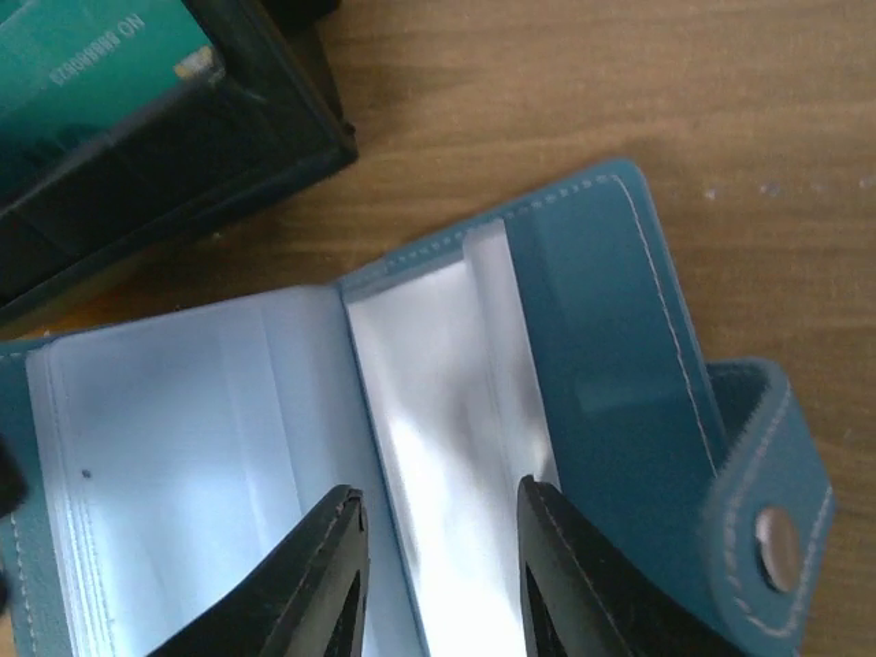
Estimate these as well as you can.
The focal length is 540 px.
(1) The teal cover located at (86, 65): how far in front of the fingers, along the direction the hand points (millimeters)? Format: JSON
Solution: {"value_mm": 59}
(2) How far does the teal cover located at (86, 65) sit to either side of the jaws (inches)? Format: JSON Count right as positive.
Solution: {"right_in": -3.1}
